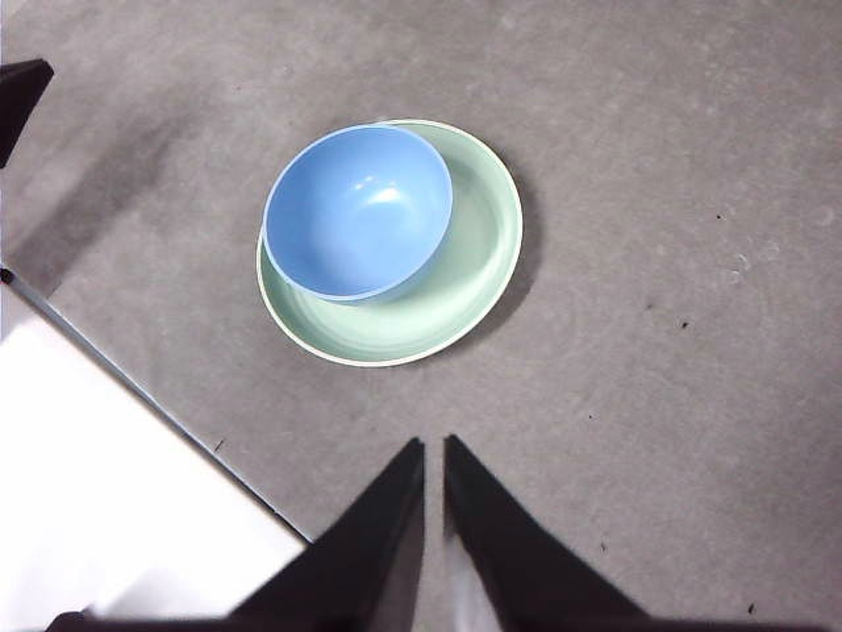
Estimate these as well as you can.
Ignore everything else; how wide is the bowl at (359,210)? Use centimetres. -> approx. 12.5 cm
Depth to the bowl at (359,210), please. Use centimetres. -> approx. 46.0 cm
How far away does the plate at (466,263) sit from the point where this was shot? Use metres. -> approx. 0.431 m
